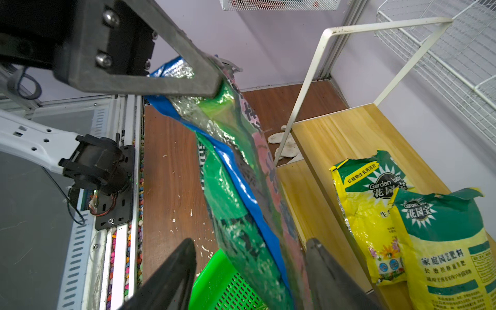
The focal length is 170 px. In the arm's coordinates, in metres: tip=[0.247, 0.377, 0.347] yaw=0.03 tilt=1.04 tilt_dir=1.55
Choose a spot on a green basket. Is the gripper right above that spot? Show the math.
Green basket: at (221, 291)
Going straight down, the gripper lands at: (250, 249)
Error right in the image ~ -0.024 m
Error up in the image ~ -0.042 m
Image right, in the arm's axes = (cos(yaw), sin(yaw)) = (cos(0.03), sin(0.03)) = (1.000, 0.030)
Image up, in the arm's axes = (-sin(yaw), cos(yaw)) = (-0.030, 1.000)
Move = error right * image right + error up * image up = -0.024 * (1.000, 0.030) + (-0.042) * (-0.030, 1.000) = (-0.023, -0.043) m
New position = tip + move = (0.247, 0.377) + (-0.023, -0.043) = (0.224, 0.334) m
Length of the move = sqrt((-0.023)**2 + (-0.043)**2) = 0.049 m
Lined up (within 0.02 m)? 0.049 >= 0.02, so no
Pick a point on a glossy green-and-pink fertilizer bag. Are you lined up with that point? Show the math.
Glossy green-and-pink fertilizer bag: at (248, 212)
Going straight down, the gripper lands at: (250, 249)
Error right in the image ~ -0.003 m
Error up in the image ~ 0.016 m
Image right, in the arm's axes = (cos(yaw), sin(yaw)) = (cos(0.03), sin(0.03)) = (1.000, 0.030)
Image up, in the arm's axes = (-sin(yaw), cos(yaw)) = (-0.030, 1.000)
Move = error right * image right + error up * image up = -0.003 * (1.000, 0.030) + 0.016 * (-0.030, 1.000) = (-0.003, 0.016) m
New position = tip + move = (0.247, 0.377) + (-0.003, 0.016) = (0.244, 0.393) m
Length of the move = sqrt((-0.003)**2 + 0.016**2) = 0.016 m
Lined up (within 0.02 m)? 0.016 < 0.02, so yes
